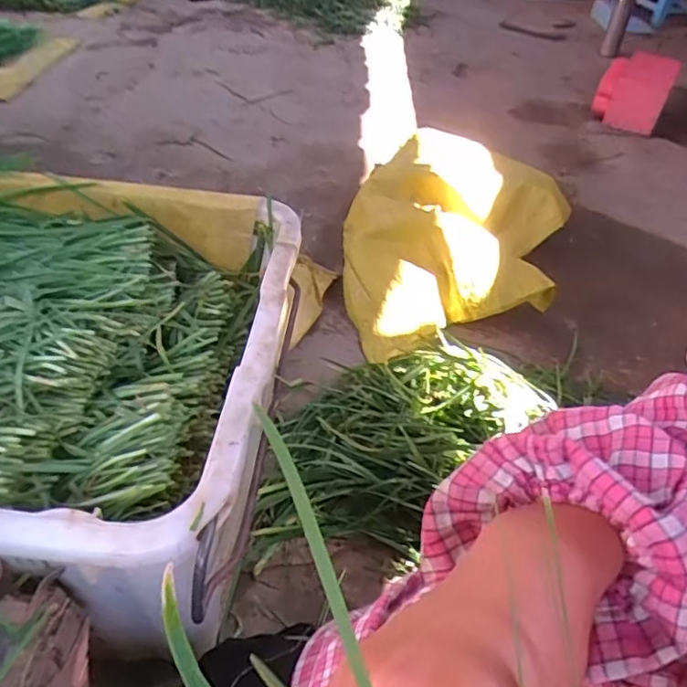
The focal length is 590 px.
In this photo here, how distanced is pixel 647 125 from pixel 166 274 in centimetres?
146.4

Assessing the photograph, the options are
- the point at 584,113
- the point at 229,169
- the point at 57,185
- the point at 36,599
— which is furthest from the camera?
the point at 584,113

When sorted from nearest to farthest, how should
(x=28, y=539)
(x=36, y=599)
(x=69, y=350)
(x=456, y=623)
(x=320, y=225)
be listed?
(x=456, y=623)
(x=28, y=539)
(x=36, y=599)
(x=69, y=350)
(x=320, y=225)

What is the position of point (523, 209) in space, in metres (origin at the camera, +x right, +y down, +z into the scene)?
(0.359, -0.266, 1.170)

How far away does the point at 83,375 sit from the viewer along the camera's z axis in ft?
1.803

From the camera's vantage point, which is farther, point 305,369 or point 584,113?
point 584,113

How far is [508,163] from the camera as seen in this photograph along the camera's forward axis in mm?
1160

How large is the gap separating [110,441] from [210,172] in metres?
1.075

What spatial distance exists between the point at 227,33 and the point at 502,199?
1445 millimetres

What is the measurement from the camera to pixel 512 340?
1.084m

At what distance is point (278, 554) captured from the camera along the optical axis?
2.542 ft

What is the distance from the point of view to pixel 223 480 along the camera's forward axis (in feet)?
1.406

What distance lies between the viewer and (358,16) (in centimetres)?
212.5

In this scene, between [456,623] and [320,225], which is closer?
[456,623]

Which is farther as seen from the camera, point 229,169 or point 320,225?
point 229,169

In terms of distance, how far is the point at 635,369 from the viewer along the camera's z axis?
3.414 ft

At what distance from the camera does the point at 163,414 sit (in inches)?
20.16

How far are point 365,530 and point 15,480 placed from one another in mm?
451

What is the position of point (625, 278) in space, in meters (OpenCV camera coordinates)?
(0.574, -0.133, 1.197)

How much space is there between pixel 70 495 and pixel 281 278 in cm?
28.1

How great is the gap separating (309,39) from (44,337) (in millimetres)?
1868

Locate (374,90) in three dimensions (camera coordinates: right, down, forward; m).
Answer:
(0.089, -0.735, 1.711)

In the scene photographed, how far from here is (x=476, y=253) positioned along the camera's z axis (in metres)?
1.041
